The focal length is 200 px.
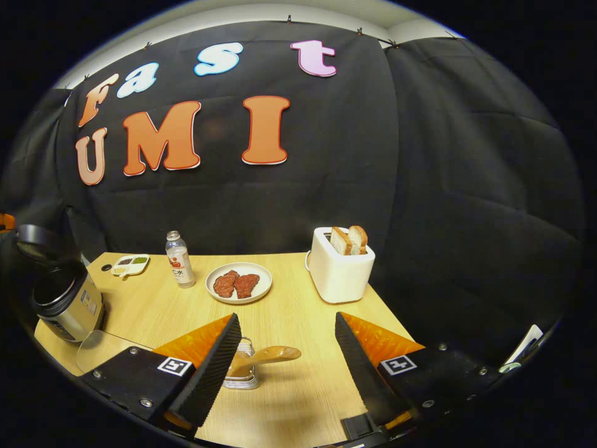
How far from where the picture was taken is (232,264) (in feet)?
2.113

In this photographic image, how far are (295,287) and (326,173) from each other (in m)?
0.498

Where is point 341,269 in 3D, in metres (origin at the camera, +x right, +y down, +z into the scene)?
(0.102, 0.121, 0.457)

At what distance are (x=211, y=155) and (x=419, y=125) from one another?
32.83 inches

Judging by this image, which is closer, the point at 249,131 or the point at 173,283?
the point at 173,283

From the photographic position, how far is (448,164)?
52.9cm

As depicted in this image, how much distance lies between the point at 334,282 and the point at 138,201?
2.719ft

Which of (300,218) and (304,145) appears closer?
(304,145)

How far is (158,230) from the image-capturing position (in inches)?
28.18

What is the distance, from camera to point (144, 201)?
65.1 cm

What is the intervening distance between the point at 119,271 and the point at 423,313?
48.89 inches

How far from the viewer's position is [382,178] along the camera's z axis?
0.811m

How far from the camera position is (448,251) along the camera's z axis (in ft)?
1.854

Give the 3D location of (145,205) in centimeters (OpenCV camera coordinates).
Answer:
(-64.1, -9.5, 65.8)

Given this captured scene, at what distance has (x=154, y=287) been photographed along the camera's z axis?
50.4 centimetres

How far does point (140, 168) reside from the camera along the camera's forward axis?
58.9 centimetres

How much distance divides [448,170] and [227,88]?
872mm

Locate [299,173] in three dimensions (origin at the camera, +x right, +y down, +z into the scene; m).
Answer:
(0.005, -0.219, 0.749)

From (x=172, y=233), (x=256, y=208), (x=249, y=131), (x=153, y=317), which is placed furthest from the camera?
(x=256, y=208)

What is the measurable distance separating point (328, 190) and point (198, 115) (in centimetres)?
62.1

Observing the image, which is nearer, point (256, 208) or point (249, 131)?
point (249, 131)

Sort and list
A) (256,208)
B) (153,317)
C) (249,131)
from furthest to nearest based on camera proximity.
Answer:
(256,208)
(249,131)
(153,317)

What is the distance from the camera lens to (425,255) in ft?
2.205
